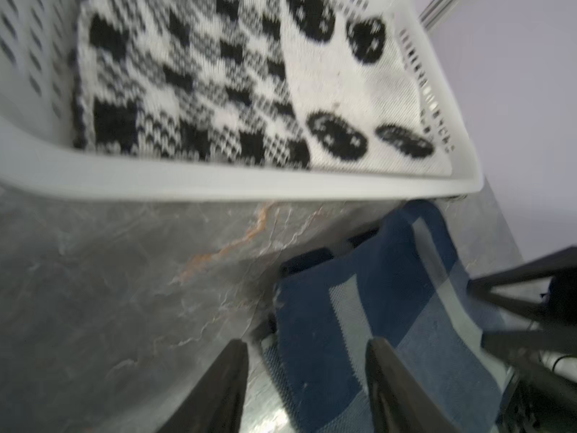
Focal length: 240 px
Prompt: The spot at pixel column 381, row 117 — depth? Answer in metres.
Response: That's 0.263 m.

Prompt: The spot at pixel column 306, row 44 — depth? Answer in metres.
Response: That's 0.240 m.

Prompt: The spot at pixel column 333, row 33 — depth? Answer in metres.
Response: That's 0.264 m.

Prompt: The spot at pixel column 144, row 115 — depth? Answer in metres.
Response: That's 0.132 m.

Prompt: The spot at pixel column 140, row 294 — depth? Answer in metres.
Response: That's 0.159 m.

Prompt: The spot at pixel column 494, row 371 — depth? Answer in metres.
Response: That's 0.258 m.

